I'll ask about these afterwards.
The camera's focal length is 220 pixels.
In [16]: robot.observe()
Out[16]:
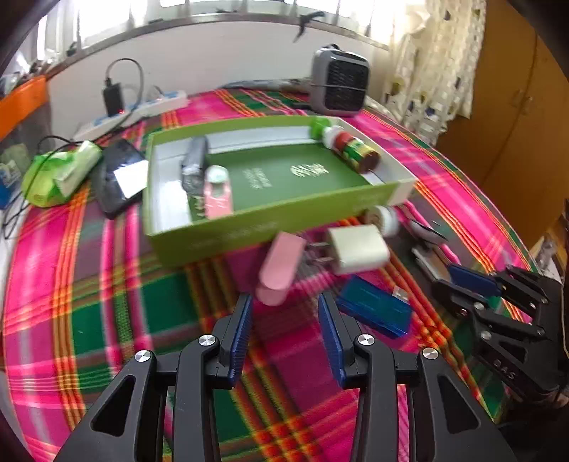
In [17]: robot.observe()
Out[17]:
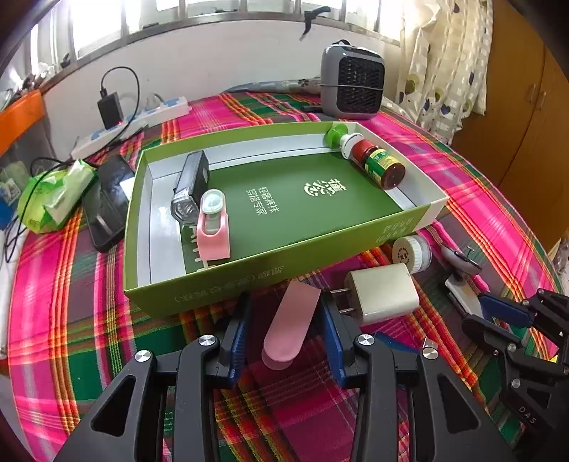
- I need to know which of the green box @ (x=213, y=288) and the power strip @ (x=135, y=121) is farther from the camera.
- The power strip
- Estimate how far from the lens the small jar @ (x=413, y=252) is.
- 0.123 metres
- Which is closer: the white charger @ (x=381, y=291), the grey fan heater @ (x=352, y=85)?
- The white charger
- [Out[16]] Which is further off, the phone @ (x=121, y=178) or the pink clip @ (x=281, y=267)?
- The phone
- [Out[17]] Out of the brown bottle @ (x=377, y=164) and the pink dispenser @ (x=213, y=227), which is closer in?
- The pink dispenser
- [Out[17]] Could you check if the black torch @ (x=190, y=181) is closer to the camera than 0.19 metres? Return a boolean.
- True
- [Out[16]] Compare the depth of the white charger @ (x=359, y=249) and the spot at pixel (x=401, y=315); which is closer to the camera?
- The spot at pixel (x=401, y=315)
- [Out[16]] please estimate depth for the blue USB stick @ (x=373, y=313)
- 0.122 metres
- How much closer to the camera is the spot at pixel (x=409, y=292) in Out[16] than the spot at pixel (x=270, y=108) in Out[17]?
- 0.186 metres
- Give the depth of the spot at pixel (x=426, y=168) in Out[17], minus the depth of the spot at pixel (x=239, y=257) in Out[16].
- 0.086 metres
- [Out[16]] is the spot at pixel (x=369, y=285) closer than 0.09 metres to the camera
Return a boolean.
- False
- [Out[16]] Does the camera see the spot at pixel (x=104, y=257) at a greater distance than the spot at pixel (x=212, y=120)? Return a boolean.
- False
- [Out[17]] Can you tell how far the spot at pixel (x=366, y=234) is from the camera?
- 0.125 metres
